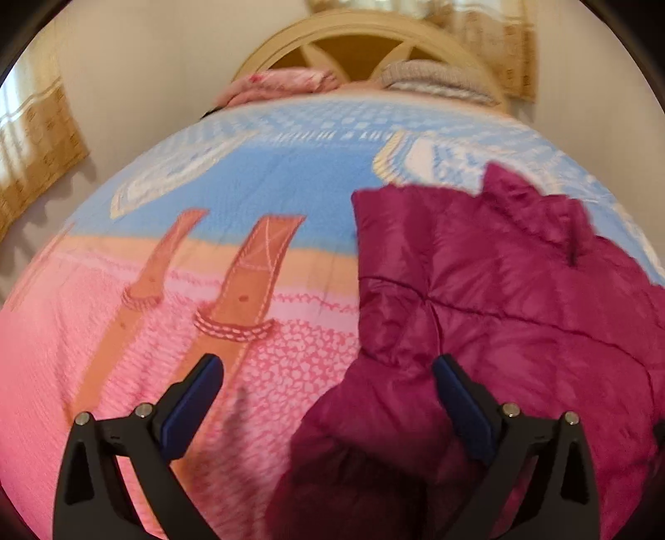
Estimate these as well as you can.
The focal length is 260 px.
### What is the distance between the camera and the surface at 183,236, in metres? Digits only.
0.236

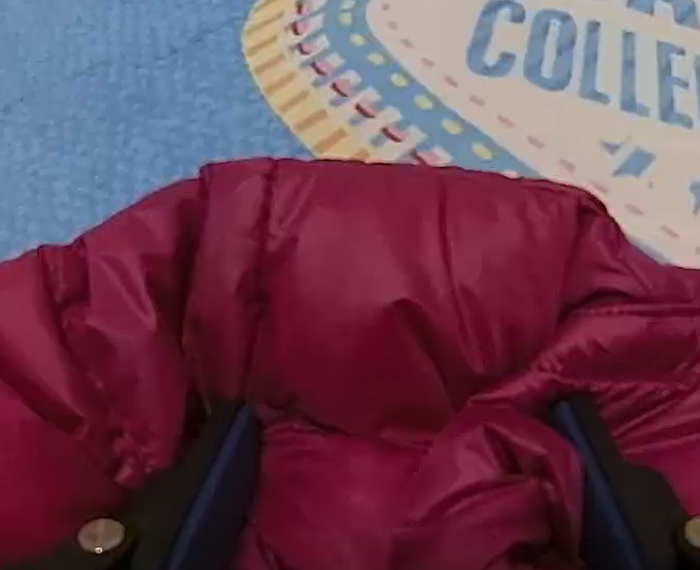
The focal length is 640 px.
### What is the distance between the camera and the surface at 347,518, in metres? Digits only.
0.097

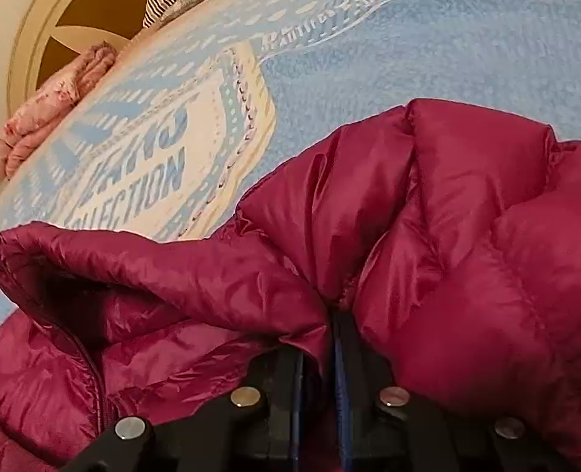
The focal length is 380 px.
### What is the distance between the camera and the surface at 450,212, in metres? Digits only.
0.101

